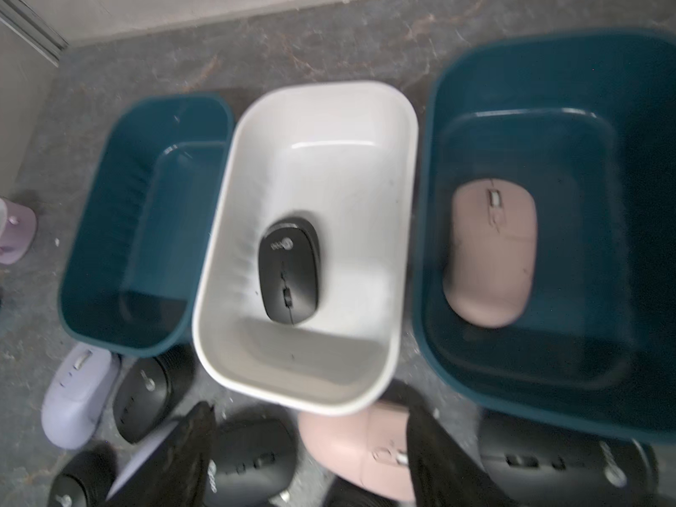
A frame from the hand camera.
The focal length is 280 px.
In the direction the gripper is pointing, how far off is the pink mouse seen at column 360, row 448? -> about 2.4 inches
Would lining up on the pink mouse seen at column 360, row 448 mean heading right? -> yes
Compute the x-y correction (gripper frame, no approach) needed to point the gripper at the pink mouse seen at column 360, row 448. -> right by 1.3 inches and down by 4.7 inches
